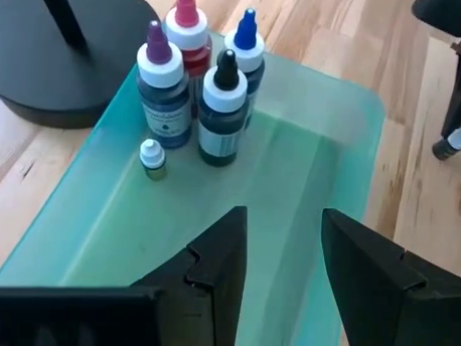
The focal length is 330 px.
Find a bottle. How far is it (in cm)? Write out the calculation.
Position in the image: (163, 79)
Edges: (138, 86), (187, 82)
Size in the image = √((187 − 138)² + (86 − 82)²) = 49 px
Physical size ≈ 3.2 cm
Distance from the camera = focal length × physical size / size in the image = 330 × 3.2 / 49 = 21.6 cm
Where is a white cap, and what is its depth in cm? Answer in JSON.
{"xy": [152, 153], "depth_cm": 23.7}
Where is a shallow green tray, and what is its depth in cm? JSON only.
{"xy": [116, 220], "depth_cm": 25.2}
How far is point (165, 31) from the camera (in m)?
0.215
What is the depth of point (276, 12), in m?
0.371
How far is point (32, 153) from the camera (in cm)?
26.2
